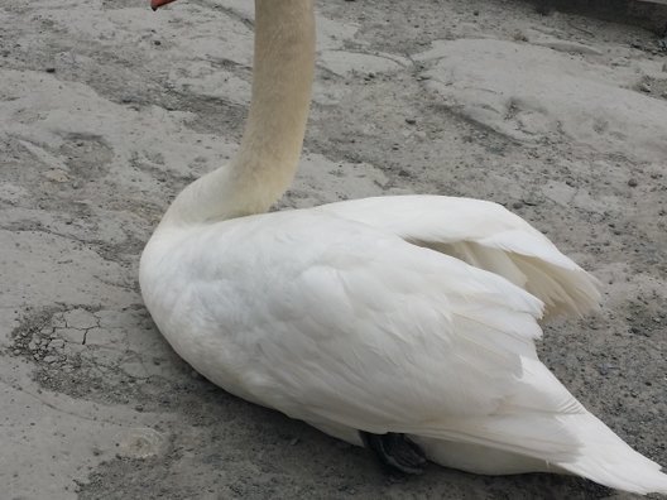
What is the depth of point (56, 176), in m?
3.701
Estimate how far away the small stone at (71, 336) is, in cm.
285.3
